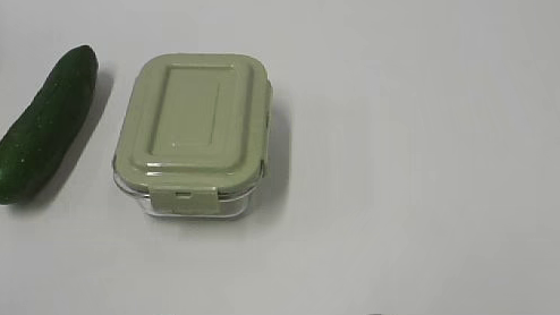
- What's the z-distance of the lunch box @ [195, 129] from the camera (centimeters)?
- 39 centimeters.
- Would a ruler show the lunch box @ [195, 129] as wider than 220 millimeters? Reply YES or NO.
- NO.
